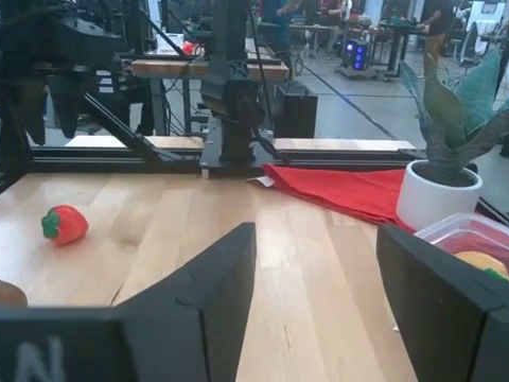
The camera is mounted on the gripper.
How wide does the hand have to open to take the red fruit at (63, 223)? Roughly is fine. Answer in a sentence. -> The red fruit at (63, 223) is roughly 4cm across.
Tell me how far into the scene the red fruit at (63, 223) sits, measured from the camera. Roughly is fine. Answer in a sentence. -> From where the picture was taken, the red fruit at (63, 223) is about 39cm away.
Measure the straight-line distance from the red fruit at (63, 223) to the plant at (463, 127). Roughly is fine. Answer in a sentence. -> Measured point to point, the red fruit at (63, 223) and the plant at (463, 127) are 48cm apart.
